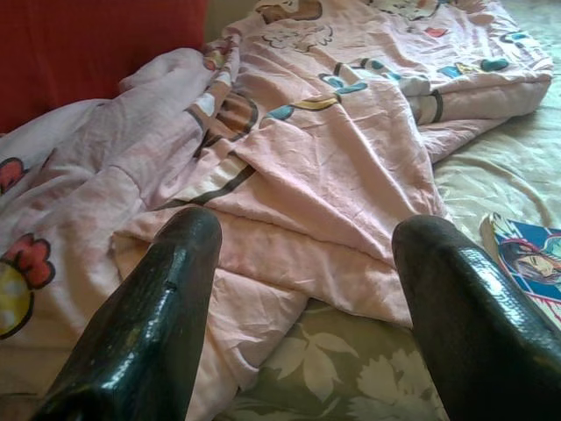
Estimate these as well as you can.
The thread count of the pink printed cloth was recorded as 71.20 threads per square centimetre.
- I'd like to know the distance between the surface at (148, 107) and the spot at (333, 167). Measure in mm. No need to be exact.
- 233 millimeters
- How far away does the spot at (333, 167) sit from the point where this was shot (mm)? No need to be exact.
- 373 millimeters
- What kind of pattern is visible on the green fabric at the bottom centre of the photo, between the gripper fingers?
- Pale flowers and leaves
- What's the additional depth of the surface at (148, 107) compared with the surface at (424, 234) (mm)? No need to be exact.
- 336 millimeters
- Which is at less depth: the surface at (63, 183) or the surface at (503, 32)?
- the surface at (63, 183)
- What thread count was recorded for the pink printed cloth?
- 71.20 threads per square centimetre
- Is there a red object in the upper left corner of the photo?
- Yes, there is.
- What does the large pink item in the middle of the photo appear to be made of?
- Fabric
